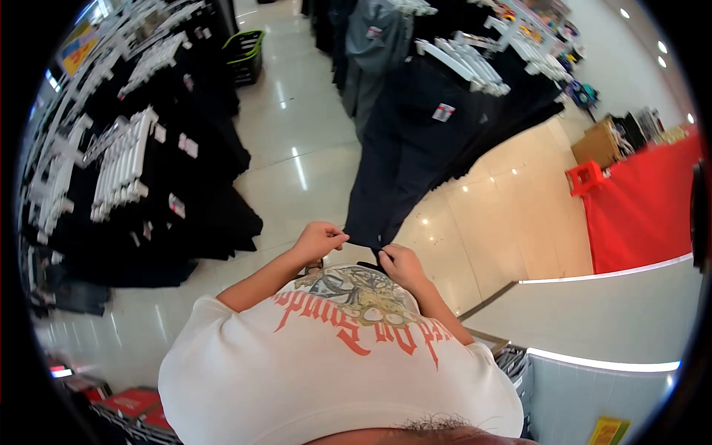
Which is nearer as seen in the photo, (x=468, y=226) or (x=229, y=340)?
(x=229, y=340)

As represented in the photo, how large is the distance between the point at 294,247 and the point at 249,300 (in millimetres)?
150

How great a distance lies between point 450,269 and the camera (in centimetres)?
155.9

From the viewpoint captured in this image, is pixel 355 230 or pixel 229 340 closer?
pixel 229 340

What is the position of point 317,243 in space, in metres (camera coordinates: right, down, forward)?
(-0.095, 0.056, 0.470)

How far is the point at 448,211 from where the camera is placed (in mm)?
1707

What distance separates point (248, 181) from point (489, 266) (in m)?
2.041

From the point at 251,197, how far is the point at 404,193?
1.176 meters

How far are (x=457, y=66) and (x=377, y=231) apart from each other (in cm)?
57.5

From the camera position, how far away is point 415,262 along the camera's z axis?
48.5cm

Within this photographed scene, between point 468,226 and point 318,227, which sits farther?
point 468,226

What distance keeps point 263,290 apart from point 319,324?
238mm

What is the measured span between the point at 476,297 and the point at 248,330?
5.887ft

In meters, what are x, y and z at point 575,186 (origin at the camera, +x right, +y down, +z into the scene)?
(3.116, -0.445, 2.185)

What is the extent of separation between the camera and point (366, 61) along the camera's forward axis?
40.06 inches

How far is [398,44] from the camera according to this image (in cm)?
83.5

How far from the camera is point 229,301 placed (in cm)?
35.8

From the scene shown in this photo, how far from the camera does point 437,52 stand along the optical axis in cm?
56.7

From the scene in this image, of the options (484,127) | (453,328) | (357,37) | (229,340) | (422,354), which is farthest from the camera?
(357,37)

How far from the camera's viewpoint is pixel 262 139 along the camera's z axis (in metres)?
1.627

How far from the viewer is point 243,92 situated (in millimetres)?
1769

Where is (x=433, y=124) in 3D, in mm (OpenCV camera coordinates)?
(259, -339, 750)

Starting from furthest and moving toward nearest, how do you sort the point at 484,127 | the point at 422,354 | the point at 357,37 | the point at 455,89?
1. the point at 357,37
2. the point at 484,127
3. the point at 455,89
4. the point at 422,354
